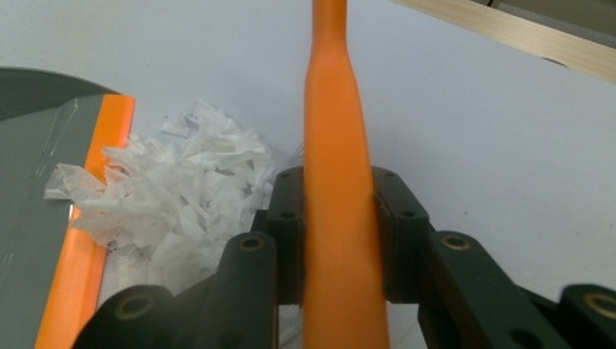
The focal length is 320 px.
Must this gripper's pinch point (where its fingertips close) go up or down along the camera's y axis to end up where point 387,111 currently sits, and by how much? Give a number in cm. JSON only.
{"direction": "up", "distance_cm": 5.2}

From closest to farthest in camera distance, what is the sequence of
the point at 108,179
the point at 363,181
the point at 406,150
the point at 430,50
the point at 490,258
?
the point at 490,258, the point at 363,181, the point at 108,179, the point at 406,150, the point at 430,50

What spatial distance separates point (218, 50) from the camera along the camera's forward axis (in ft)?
0.788

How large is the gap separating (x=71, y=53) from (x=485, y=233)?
0.981 ft

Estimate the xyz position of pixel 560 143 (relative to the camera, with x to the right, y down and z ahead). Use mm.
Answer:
(169, -21, 208)

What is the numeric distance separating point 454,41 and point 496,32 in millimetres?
90

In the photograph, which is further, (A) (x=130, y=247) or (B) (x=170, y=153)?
(B) (x=170, y=153)

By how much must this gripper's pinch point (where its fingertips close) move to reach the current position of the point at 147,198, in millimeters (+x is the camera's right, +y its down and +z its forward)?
(-91, 4, 50)

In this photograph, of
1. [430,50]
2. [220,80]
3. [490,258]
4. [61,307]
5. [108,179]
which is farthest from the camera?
[430,50]

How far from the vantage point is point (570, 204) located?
0.597ft

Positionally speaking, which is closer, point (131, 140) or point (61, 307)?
point (61, 307)

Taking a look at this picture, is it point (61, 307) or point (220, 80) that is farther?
point (220, 80)

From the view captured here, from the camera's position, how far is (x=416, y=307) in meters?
0.139

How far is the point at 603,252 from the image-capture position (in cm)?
16.6

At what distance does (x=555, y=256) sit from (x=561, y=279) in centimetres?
1.2

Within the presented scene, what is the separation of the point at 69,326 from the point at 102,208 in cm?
5.4

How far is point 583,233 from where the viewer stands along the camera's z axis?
0.172 m

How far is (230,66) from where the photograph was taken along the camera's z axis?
23.0 centimetres

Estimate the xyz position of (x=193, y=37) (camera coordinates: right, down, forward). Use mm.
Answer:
(-89, -109, 247)

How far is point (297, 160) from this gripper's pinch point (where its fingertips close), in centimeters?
7.7

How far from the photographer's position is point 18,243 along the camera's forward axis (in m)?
0.150

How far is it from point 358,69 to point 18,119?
0.225m

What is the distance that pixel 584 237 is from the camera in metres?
0.171

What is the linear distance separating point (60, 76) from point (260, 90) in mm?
124

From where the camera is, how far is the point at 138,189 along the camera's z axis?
0.540 feet

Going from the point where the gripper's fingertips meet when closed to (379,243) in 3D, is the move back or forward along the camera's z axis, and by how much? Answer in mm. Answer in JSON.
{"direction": "back", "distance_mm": 27}

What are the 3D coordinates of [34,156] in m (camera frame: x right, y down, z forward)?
(-0.155, -0.011, 0.178)
